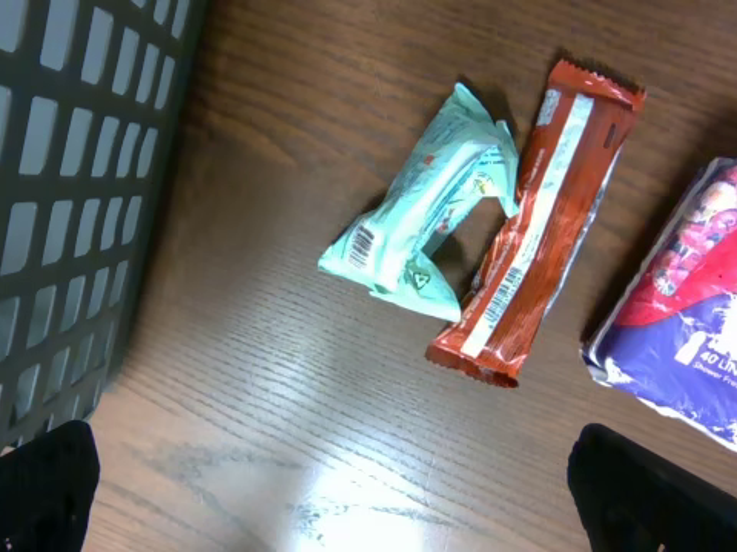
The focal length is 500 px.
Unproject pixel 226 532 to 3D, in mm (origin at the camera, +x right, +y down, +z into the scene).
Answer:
(-98, 177, 334)

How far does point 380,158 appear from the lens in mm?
291

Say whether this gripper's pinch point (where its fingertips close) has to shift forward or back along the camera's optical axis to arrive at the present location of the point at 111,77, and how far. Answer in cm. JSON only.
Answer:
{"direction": "forward", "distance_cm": 9.6}

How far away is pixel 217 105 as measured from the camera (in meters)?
0.294

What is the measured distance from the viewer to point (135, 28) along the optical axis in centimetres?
19.8

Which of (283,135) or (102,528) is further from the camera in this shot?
(102,528)

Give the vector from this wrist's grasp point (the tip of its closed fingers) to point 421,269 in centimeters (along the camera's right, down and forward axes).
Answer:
(3.5, -3.7, 16.2)

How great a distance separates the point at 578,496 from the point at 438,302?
16.4 centimetres

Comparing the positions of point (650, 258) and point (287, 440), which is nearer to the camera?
point (650, 258)

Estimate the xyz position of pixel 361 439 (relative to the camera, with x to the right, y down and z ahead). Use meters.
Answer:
(-0.005, 0.104, 0.316)

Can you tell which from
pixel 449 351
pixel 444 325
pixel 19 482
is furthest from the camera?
pixel 444 325

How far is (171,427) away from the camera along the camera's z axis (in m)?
0.326

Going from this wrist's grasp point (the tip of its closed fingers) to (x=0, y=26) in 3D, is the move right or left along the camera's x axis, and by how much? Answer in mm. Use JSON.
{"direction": "left", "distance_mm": 97}

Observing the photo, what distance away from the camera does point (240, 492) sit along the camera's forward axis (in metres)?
0.329

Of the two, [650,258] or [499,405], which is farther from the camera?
[499,405]

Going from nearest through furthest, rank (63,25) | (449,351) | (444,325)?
(63,25)
(449,351)
(444,325)

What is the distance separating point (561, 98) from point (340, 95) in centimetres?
11.8

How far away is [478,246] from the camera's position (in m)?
0.294

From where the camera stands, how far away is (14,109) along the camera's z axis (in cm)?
14.0

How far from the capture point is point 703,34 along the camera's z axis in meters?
0.270

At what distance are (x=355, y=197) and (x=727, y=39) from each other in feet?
0.683

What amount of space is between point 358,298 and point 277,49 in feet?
0.505

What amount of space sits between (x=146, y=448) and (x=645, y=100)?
37.1cm

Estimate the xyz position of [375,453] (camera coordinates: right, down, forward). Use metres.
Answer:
(0.004, 0.112, 0.317)

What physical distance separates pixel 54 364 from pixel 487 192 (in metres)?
0.219

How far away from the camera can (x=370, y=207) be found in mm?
296

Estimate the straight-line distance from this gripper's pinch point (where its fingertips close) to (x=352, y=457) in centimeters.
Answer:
23.8
